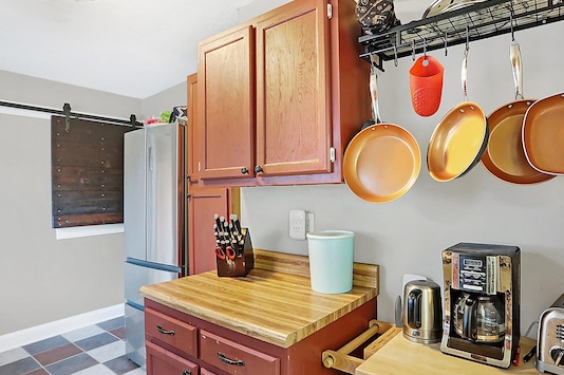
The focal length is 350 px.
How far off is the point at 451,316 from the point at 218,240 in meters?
1.17

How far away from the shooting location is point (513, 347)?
957mm

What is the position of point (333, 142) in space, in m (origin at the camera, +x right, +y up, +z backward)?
(0.20, 0.18, -1.34)

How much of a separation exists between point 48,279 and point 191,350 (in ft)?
8.80

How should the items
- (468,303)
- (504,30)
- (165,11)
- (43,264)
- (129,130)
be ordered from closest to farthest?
(468,303) → (504,30) → (165,11) → (43,264) → (129,130)

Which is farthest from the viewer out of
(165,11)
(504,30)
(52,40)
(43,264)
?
(43,264)

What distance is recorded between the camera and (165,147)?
266 centimetres

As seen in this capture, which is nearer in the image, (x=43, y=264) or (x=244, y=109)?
(x=244, y=109)

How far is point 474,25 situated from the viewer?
1.18m

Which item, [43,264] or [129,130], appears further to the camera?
[129,130]

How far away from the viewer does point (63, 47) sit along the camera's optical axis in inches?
103

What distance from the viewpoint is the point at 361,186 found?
4.60 ft

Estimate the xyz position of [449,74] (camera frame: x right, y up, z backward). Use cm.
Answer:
(66, 44, -134)

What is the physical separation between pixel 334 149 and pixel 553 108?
714 mm

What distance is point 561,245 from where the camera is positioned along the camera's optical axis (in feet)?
3.56

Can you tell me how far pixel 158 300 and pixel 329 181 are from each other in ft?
2.96

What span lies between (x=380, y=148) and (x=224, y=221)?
90cm

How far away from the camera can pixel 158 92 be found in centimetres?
378

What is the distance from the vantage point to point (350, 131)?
1384 millimetres

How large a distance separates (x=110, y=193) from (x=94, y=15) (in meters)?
2.04

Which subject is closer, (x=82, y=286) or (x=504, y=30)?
(x=504, y=30)

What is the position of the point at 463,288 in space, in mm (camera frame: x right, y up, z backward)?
(543, -304, -998)

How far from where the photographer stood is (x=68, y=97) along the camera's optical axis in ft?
11.4
